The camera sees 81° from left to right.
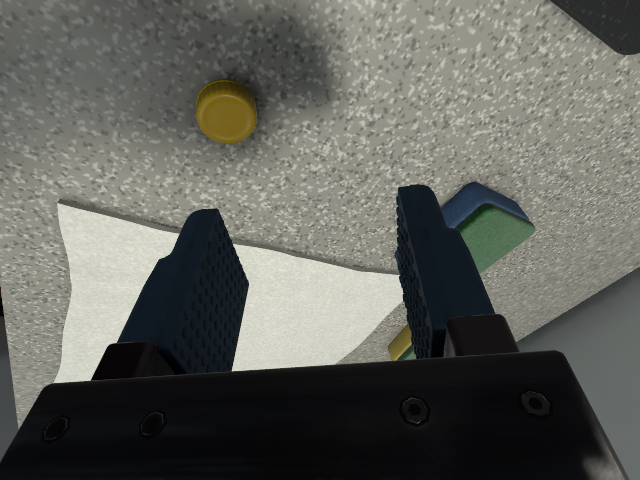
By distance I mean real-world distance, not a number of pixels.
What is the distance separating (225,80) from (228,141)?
0.031 metres

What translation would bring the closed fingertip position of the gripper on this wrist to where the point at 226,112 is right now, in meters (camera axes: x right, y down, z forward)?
(-0.046, -0.066, 0.062)

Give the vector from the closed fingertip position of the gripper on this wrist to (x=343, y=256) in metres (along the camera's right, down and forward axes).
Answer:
(0.022, 0.014, 0.195)

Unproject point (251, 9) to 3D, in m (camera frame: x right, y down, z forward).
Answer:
(-0.031, -0.105, 0.172)

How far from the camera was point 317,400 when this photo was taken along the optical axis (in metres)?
0.062

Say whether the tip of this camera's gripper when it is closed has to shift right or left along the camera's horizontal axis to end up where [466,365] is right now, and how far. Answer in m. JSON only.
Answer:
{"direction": "right", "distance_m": 0.026}

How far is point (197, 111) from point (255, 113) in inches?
1.15

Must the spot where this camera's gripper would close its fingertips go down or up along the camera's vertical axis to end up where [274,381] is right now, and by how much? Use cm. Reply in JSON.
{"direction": "down", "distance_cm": 2.4}

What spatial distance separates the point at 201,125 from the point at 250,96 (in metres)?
0.030

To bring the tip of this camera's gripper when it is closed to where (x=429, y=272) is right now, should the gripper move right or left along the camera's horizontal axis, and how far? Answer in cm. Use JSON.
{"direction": "right", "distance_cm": 2.7}

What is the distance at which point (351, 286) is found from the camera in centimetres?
35.7

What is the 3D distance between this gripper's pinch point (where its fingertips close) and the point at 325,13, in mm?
118

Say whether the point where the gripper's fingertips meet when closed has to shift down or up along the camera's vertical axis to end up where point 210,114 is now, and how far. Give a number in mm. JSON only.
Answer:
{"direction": "up", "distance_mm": 64}

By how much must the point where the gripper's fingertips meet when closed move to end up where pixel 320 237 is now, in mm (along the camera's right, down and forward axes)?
(2, -2, 170)

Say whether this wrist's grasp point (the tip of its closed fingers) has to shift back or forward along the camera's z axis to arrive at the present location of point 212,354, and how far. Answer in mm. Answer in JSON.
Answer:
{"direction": "back", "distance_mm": 27}

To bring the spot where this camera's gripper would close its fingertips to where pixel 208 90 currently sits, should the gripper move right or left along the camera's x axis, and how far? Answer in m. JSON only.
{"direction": "left", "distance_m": 0.054}

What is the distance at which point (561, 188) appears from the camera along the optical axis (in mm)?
311

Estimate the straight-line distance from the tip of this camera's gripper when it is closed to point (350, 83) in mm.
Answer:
117

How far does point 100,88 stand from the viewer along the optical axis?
186 millimetres

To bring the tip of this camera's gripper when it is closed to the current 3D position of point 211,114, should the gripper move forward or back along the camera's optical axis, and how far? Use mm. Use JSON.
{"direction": "forward", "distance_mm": 62}
